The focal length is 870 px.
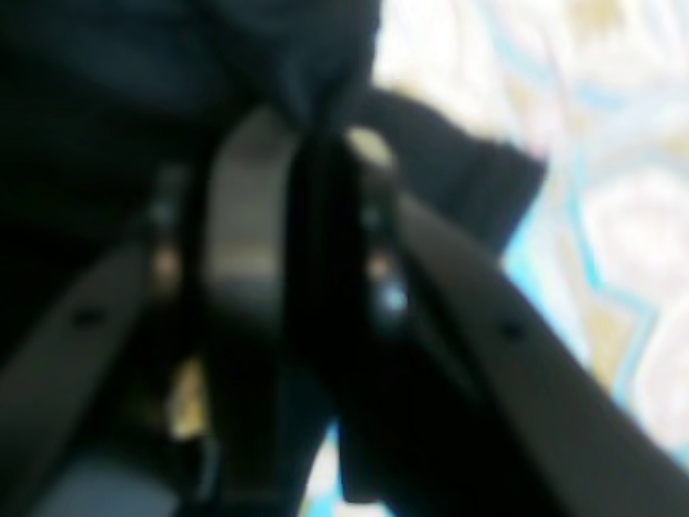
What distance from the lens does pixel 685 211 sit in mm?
215

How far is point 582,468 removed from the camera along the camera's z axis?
0.067 metres

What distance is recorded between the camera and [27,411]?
0.071 m

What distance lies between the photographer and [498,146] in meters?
0.205

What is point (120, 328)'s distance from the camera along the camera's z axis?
8.3cm

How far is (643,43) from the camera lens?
210 millimetres

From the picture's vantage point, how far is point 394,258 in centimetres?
9.6

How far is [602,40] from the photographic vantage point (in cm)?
20.8

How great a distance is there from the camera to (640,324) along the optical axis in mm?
215
